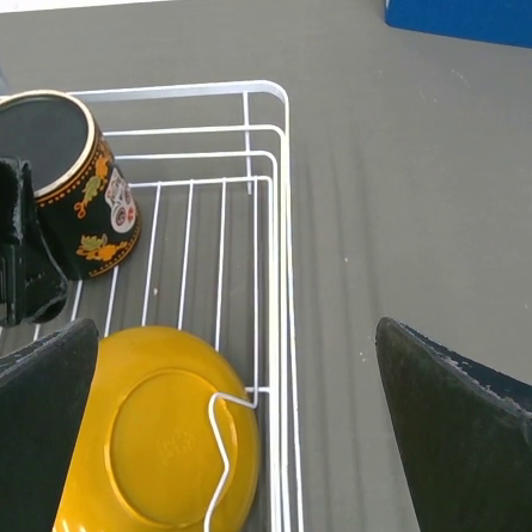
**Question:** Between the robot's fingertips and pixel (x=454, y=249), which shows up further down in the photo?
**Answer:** the robot's fingertips

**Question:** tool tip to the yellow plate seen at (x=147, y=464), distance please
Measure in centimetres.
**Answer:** 14.7

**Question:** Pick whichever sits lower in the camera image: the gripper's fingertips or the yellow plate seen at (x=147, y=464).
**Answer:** the yellow plate seen at (x=147, y=464)

